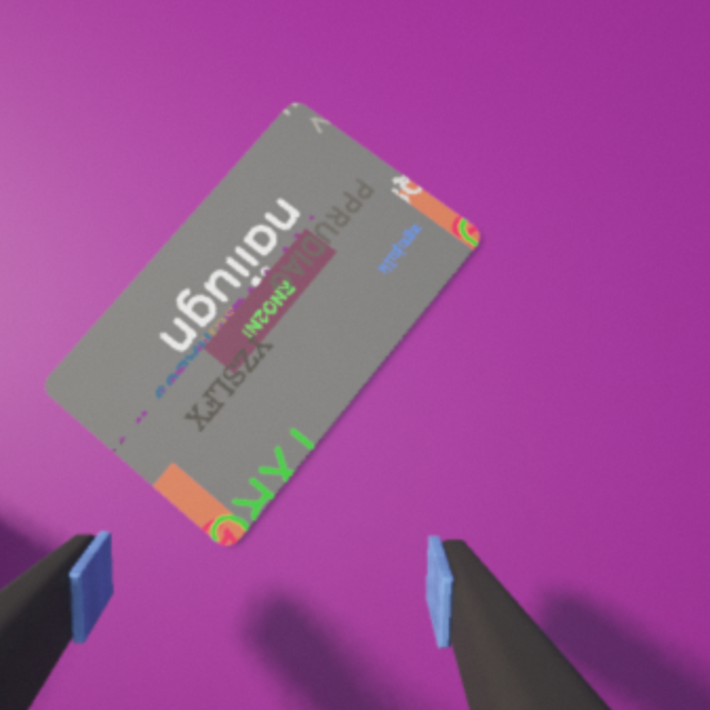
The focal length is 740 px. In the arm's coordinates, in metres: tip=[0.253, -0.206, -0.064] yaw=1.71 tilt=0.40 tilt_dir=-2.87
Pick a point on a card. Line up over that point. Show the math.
Card: at (262, 321)
Where the gripper would land: (286, 555)
Error right in the picture ≈ -0.007 m
Error up in the picture ≈ 0.048 m
Picture right, in the arm's axes = (cos(yaw), sin(yaw)) = (cos(1.71), sin(1.71)) = (-0.139, 0.990)
Picture up, in the arm's axes = (-sin(yaw), cos(yaw)) = (-0.990, -0.139)
Move = error right * picture right + error up * picture up = -0.007 * (-0.139, 0.990) + 0.048 * (-0.990, -0.139) = (-0.047, -0.014) m
Target = tip + move = (0.253, -0.206) + (-0.047, -0.014) = (0.206, -0.220) m
Length of the move = sqrt((-0.047)^2 + (-0.014)^2) = 0.049 m
Lined up before the move (within 0.02 m)? 0.049 >= 0.02, so no
